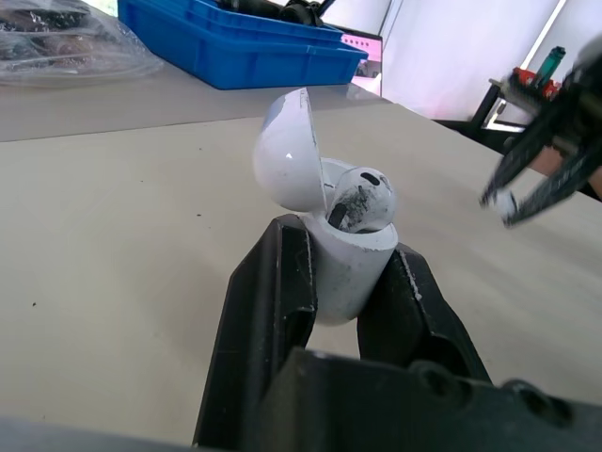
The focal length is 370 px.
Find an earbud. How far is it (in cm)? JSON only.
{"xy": [364, 202], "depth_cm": 7.4}
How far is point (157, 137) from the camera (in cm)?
29.5
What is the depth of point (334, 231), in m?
0.071
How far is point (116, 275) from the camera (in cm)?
16.4
